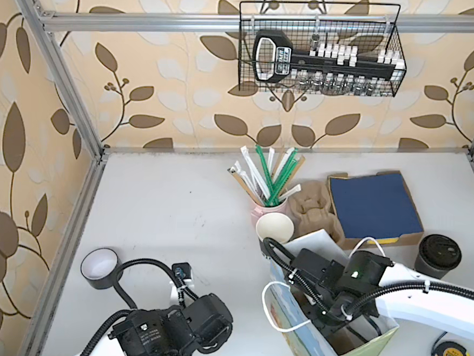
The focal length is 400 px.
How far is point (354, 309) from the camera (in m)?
0.543
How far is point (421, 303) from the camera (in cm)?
50.4
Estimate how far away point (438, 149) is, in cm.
125.6
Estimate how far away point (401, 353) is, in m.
0.854
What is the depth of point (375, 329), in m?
0.623
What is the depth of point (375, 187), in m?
1.085
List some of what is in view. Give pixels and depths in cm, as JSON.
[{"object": "white wrapped straw", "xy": [258, 179], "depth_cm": 98.5}]
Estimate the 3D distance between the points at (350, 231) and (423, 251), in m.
0.171
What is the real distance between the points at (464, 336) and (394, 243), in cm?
51.3
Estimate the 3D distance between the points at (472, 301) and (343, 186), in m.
0.635
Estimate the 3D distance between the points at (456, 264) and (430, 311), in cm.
43.6
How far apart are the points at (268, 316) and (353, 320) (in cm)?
12.1
